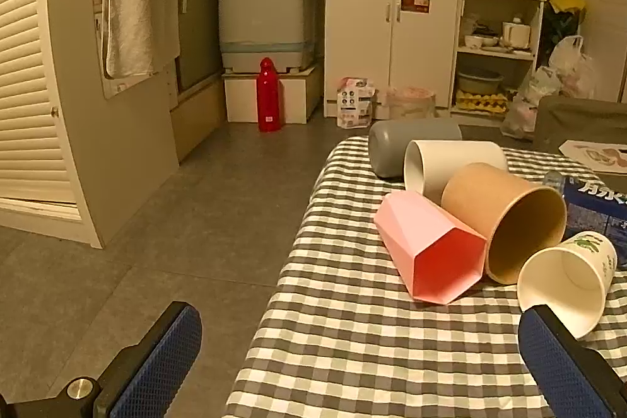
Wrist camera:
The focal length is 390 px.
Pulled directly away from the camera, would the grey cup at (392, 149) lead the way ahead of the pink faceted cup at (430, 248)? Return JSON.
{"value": "yes"}
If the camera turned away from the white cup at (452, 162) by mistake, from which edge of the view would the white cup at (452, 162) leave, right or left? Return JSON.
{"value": "right"}
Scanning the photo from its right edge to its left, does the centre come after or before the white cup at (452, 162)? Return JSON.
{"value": "after"}
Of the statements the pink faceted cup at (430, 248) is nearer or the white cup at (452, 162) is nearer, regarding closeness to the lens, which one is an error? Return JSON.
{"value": "the white cup is nearer"}
